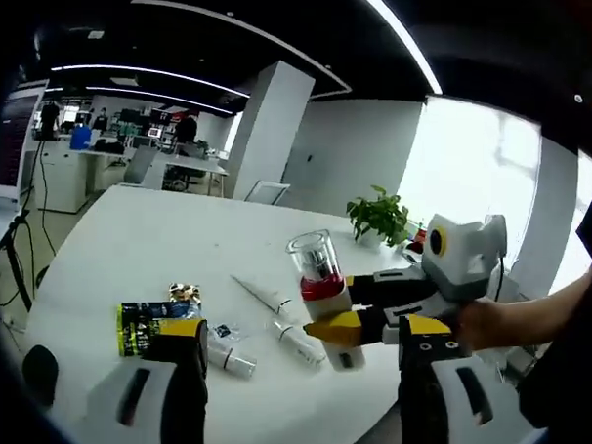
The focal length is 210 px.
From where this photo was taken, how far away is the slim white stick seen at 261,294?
43 centimeters
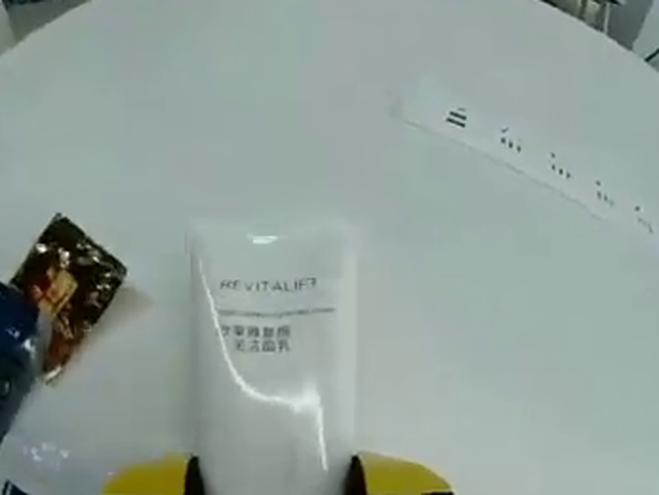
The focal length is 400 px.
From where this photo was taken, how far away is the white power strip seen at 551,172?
25 centimeters
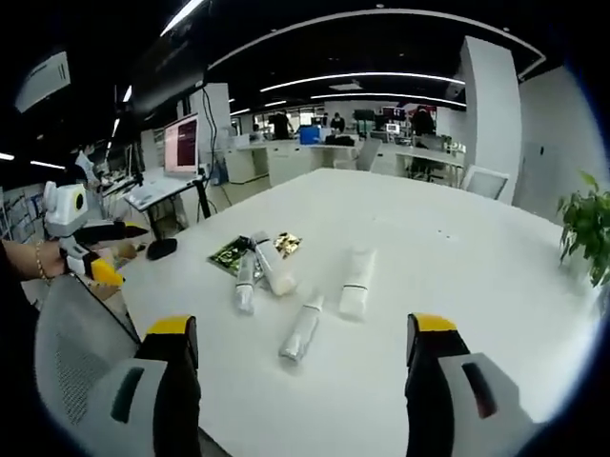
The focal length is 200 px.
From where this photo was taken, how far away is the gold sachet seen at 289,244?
45 centimeters
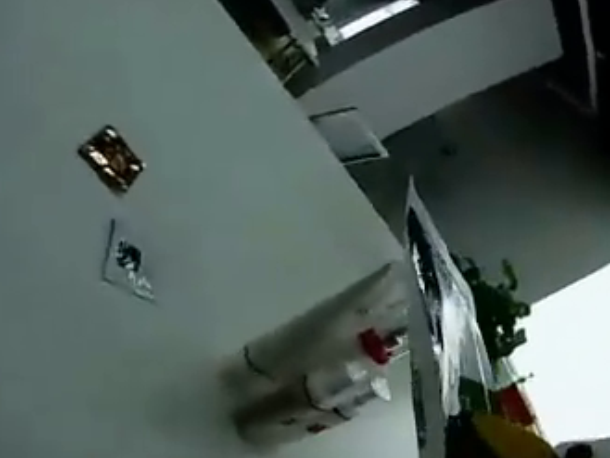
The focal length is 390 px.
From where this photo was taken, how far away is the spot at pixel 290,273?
58 centimeters
